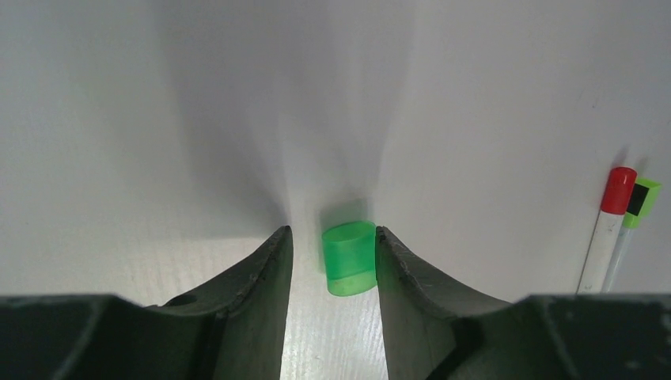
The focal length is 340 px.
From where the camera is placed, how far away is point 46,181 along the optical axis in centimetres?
11.1

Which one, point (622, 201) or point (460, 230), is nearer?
point (460, 230)

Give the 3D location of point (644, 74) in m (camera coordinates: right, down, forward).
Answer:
(0.174, -0.066, 0.191)

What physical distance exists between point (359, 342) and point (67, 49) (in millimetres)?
189

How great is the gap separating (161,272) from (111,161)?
0.049 meters

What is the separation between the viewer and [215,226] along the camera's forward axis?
0.454 feet

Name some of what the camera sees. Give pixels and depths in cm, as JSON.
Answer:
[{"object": "chunky bright green cap", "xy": [349, 258], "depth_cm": 15.3}, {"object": "red cap", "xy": [619, 190], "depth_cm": 21.7}]

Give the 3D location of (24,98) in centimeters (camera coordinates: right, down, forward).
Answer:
(-9.4, -2.8, 10.1)

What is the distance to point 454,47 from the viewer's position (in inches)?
5.64

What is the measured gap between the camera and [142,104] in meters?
0.112

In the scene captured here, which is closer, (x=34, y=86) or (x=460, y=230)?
(x=34, y=86)

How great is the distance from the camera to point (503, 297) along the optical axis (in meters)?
0.233

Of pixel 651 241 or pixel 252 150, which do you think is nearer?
pixel 252 150

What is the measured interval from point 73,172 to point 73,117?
19 millimetres

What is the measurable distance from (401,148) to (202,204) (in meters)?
0.088

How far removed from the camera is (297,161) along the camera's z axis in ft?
0.456

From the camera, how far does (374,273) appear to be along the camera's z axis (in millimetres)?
161

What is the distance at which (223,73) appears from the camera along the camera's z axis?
0.383 ft
